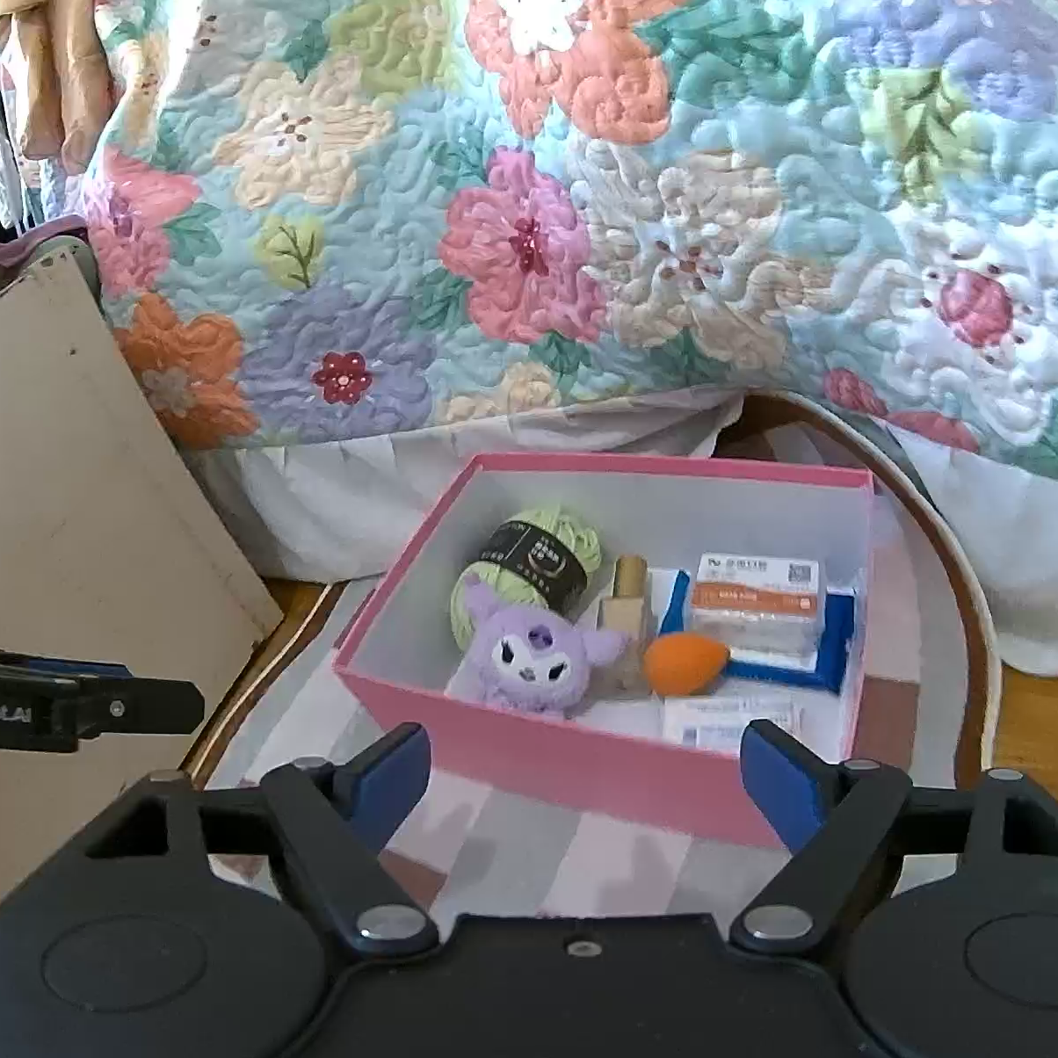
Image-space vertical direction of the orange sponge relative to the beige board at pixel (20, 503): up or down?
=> Down.
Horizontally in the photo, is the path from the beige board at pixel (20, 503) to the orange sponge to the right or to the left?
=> Right.
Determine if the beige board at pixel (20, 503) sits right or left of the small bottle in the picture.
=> Left.
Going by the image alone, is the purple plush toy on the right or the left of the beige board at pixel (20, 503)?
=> Right.
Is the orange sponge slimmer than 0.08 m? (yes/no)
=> Yes.
